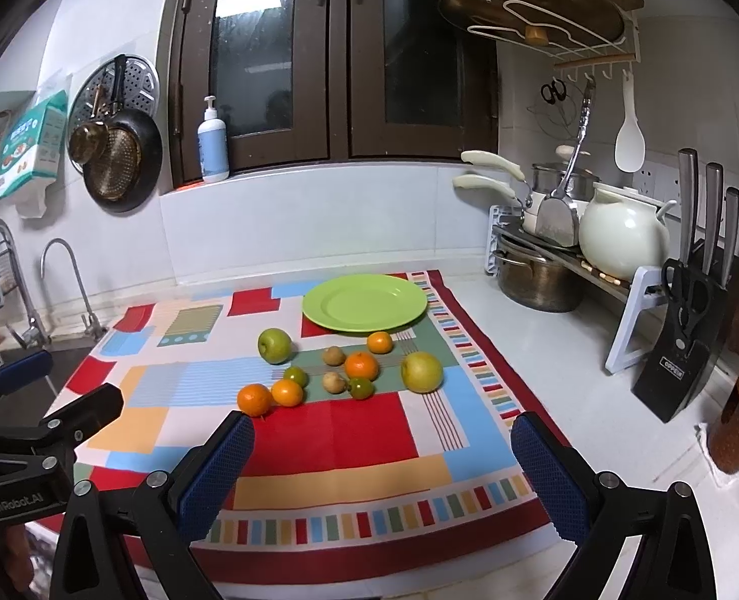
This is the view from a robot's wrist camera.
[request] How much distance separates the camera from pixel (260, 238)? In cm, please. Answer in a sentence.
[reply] It's about 60.8 centimetres away.
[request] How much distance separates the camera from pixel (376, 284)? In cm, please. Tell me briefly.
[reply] About 62.2 centimetres.
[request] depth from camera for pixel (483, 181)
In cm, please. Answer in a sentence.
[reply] The depth is 55.8 centimetres.
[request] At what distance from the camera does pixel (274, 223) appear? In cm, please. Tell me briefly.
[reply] Close to 59.9 centimetres.
